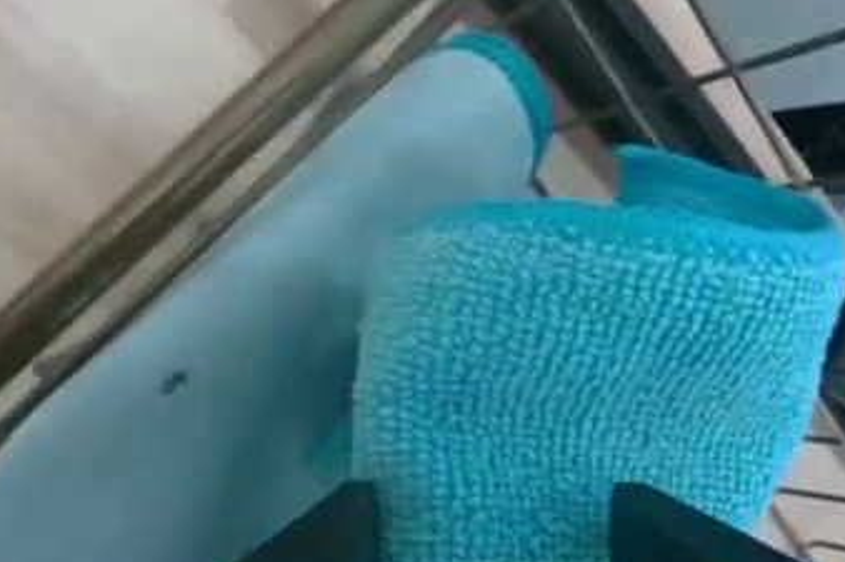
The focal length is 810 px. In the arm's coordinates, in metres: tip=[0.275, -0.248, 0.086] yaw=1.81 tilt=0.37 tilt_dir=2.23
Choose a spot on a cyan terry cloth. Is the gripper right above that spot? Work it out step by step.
Cyan terry cloth: at (588, 443)
Where the gripper would land: (494, 509)
Offset right in the picture ≈ 0.012 m
Offset up in the picture ≈ 0.008 m
Picture right, in the arm's axes = (cos(yaw), sin(yaw)) = (cos(1.81), sin(1.81)) = (-0.237, 0.972)
Picture up, in the arm's axes = (-sin(yaw), cos(yaw)) = (-0.972, -0.237)
Move = offset right × picture right + offset up × picture up = 0.012 × (-0.237, 0.972) + 0.008 × (-0.972, -0.237) = (-0.011, 0.010) m
Goal = tip + move = (0.275, -0.248) + (-0.011, 0.010) = (0.264, -0.238) m
Distance to move = √((-0.011)² + 0.010²) = 0.015 m
Lined up (within 0.02 m)? 0.015 < 0.02, so yes
